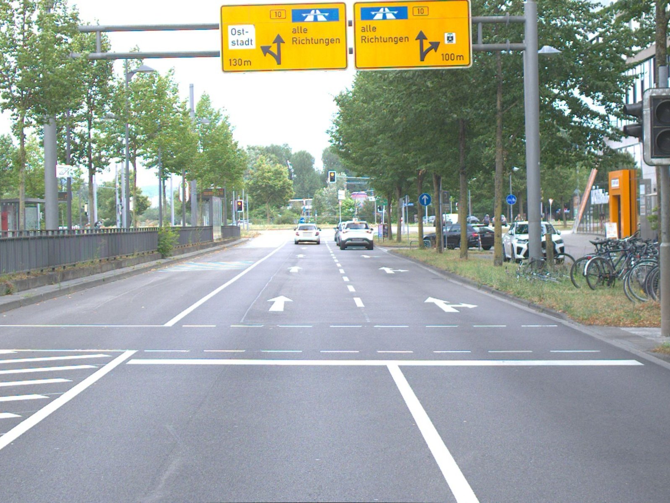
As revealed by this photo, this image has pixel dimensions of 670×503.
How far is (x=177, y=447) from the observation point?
32.0 ft

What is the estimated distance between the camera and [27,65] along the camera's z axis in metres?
31.9

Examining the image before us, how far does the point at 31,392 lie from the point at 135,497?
16.1ft

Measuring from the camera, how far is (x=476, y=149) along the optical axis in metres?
51.6

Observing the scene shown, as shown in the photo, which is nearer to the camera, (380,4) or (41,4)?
(41,4)

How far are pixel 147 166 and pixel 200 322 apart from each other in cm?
3116

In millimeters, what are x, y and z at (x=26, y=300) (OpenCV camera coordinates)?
(-5318, 843, 24639)

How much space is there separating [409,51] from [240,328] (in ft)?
57.5

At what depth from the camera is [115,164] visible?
42.4 metres

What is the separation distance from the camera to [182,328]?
20287 millimetres

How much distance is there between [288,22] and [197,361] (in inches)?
863

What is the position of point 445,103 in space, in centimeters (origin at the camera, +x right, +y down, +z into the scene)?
(336, -447, 4356)

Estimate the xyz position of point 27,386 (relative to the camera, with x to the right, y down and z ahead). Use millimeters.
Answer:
(-2846, 1237, 13243)

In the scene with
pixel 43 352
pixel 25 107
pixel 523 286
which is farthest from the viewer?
pixel 25 107

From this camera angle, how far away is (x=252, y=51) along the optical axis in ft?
119

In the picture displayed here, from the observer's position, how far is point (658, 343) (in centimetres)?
1794

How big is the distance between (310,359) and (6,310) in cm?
887

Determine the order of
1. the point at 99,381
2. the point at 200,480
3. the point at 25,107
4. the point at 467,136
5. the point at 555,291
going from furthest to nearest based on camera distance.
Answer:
the point at 467,136
the point at 25,107
the point at 555,291
the point at 99,381
the point at 200,480

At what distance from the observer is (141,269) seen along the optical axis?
40.0 m

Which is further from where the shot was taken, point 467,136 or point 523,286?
point 467,136

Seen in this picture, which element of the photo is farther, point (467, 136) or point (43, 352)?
point (467, 136)

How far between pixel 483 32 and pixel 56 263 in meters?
12.5

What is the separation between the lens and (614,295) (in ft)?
83.7
